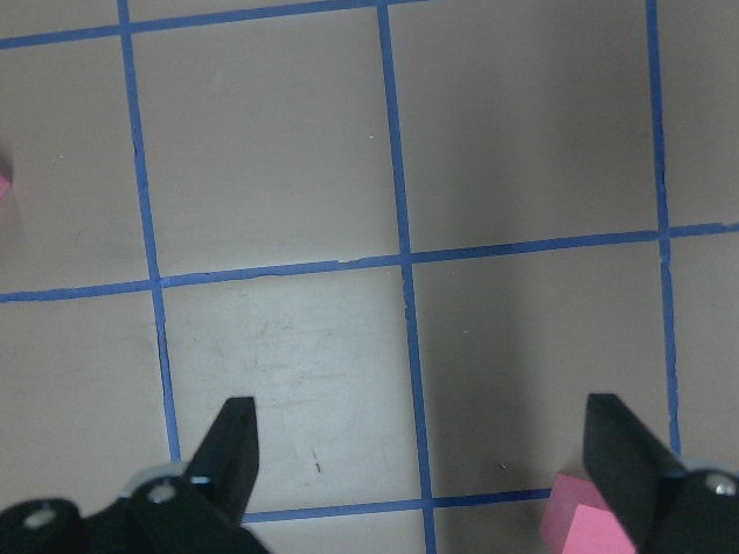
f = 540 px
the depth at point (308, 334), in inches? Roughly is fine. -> 20 inches
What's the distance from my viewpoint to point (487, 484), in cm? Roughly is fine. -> 51 centimeters
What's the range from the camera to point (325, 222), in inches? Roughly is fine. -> 20 inches
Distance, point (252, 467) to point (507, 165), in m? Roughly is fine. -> 0.43 meters
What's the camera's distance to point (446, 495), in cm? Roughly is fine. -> 51 centimeters
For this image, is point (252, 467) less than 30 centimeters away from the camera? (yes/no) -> yes
